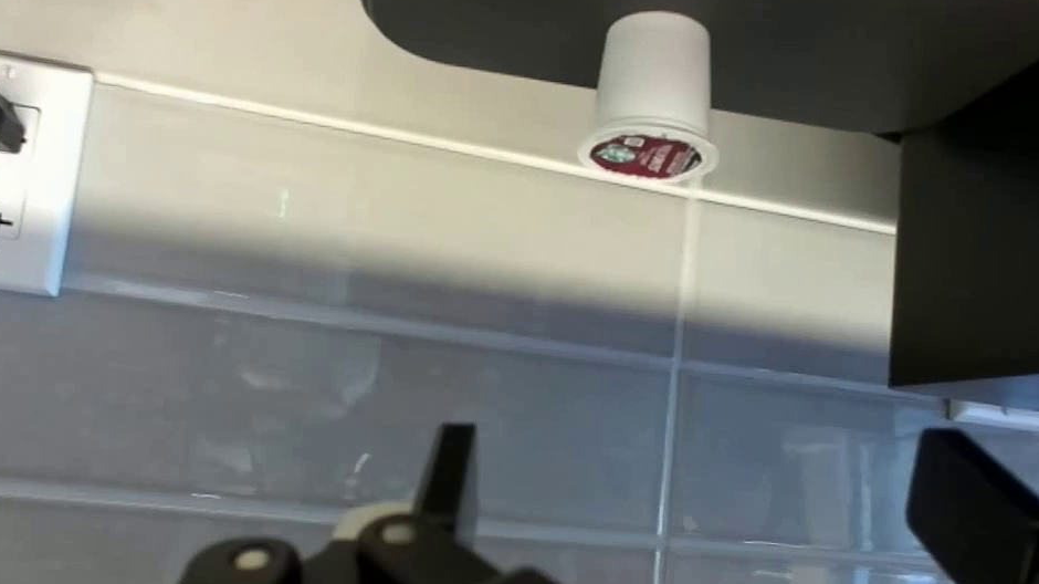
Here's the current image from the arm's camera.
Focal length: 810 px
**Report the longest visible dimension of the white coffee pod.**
2.3 inches

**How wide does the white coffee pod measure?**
1.6 inches

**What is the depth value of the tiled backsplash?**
16.6 inches

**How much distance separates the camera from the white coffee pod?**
10.8 inches

